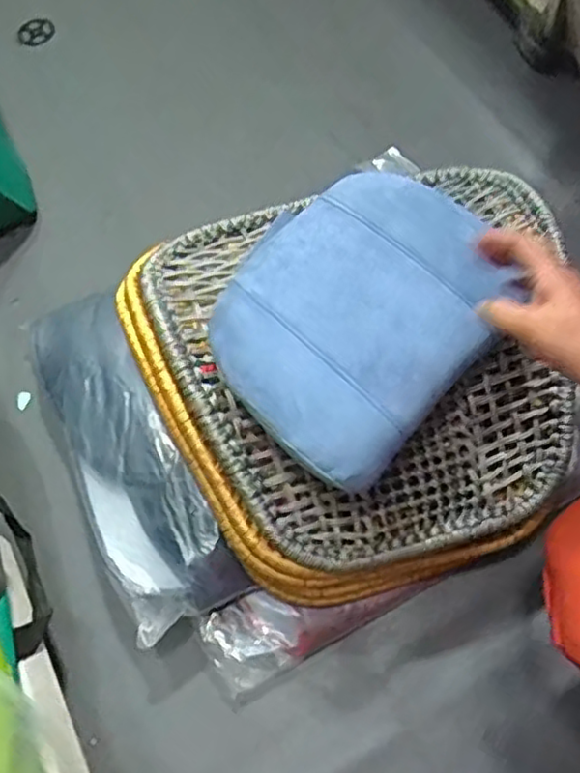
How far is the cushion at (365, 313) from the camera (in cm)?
60.0
